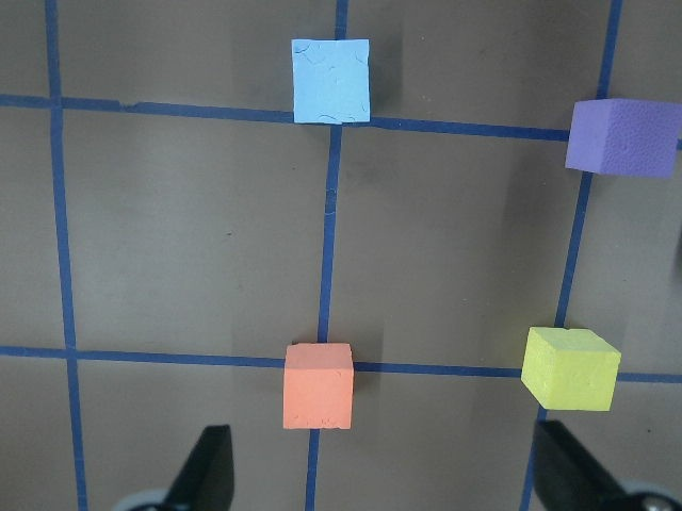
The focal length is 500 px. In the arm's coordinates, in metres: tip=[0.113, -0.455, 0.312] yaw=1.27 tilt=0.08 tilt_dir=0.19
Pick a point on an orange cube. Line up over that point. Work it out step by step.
Orange cube: at (318, 369)
Where the gripper would land: (343, 256)
Error right in the image: about -0.026 m
Error up in the image: about -0.090 m
Image right, in the arm's axes = (cos(yaw), sin(yaw)) = (cos(1.27), sin(1.27)) = (0.296, 0.955)
Image up, in the arm's axes = (-sin(yaw), cos(yaw)) = (-0.955, 0.296)
Move = error right * image right + error up * image up = -0.026 * (0.296, 0.955) + (-0.090) * (-0.955, 0.296) = (0.078, -0.051) m
Goal = tip + move = (0.113, -0.455) + (0.078, -0.051) = (0.191, -0.506) m
Length of the move = sqrt(0.078^2 + (-0.051)^2) = 0.093 m
Lined up before moving (within 0.02 m)? 0.093 >= 0.02, so no
